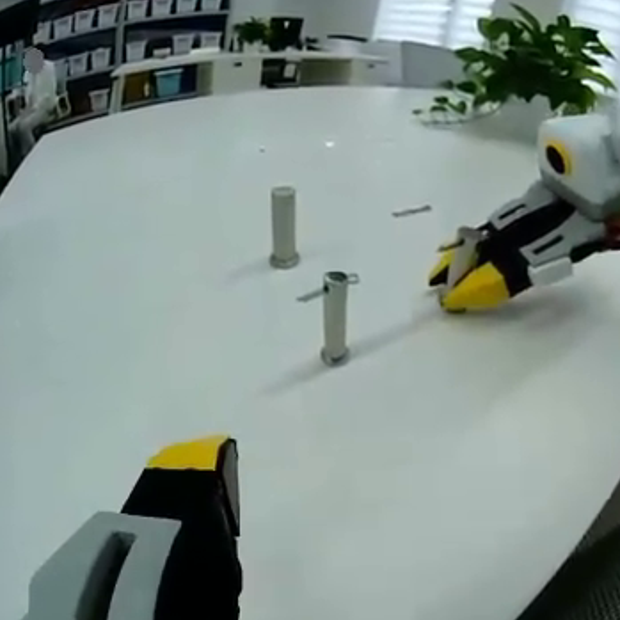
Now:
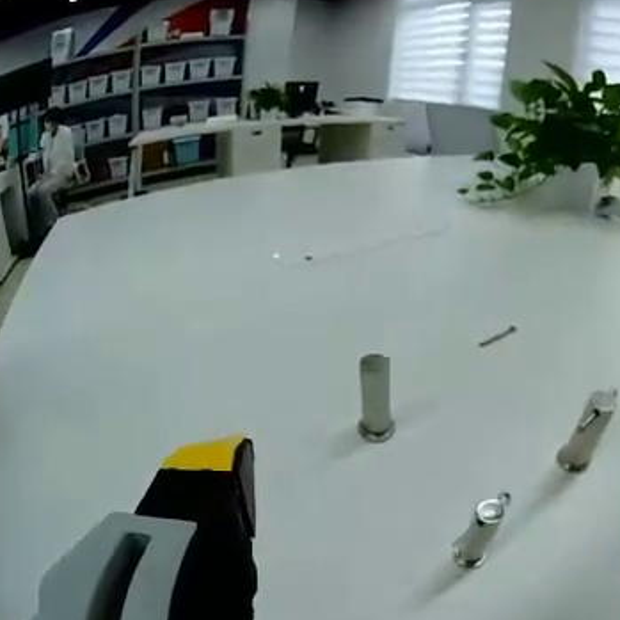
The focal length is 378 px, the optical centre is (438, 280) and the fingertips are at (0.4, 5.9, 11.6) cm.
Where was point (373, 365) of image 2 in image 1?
[283, 198]
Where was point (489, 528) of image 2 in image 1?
[335, 295]
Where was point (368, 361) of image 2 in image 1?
[279, 194]
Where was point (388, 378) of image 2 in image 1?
[294, 210]
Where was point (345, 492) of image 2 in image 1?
[244, 301]
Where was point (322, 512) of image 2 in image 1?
[221, 314]
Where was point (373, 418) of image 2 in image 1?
[280, 247]
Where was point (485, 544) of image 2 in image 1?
[342, 328]
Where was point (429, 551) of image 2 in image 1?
[301, 347]
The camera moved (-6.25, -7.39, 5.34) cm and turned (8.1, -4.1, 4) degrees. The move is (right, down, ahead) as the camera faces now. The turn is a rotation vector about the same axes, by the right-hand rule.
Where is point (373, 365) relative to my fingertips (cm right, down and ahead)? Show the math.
Same point in image 1: (283, 198)
Lens distortion: too large to triangulate
Estimated depth ≈ 22.9 cm
Right of the camera ≈ -4.0 cm
Down from the camera ≈ 5.3 cm
Offset = (right, down, depth) - fingertips = (-4.0, 5.3, 22.9) - (0.4, 5.9, 11.6) = (-4.4, -0.6, 11.3) cm
If I closed now, would that point be between the fingertips? no
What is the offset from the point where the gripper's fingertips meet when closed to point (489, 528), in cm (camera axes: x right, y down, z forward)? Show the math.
Same point in image 1: (335, 295)
Lens distortion: too large to triangulate
Estimated depth ≈ 14.7 cm
Right of the camera ≈ 2.4 cm
Down from the camera ≈ 11.5 cm
Offset = (right, down, depth) - fingertips = (2.4, 11.5, 14.7) - (0.4, 5.9, 11.6) = (2.0, 5.6, 3.1) cm
If I closed now, would that point be between the fingertips? no
